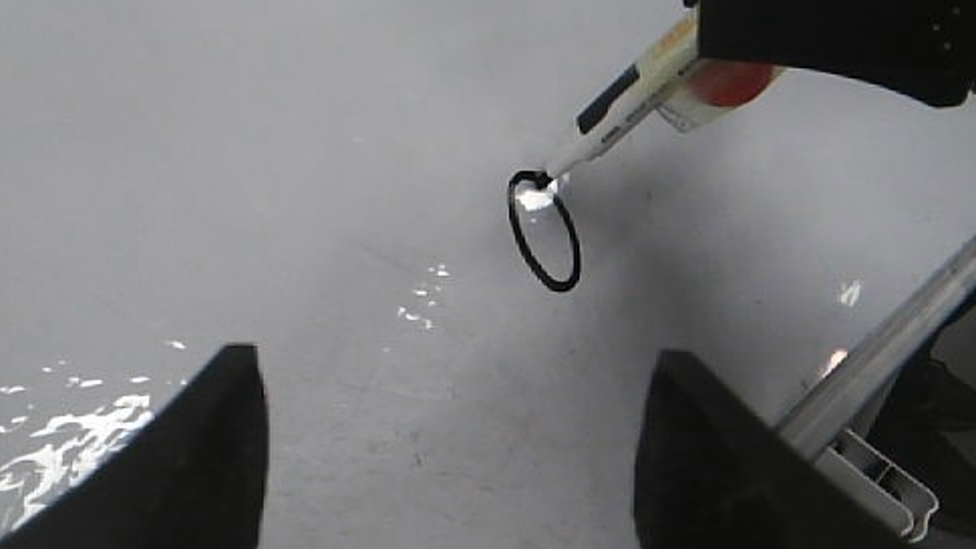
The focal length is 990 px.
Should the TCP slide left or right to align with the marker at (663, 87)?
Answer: right
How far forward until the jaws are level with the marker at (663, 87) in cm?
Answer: 18.6 cm
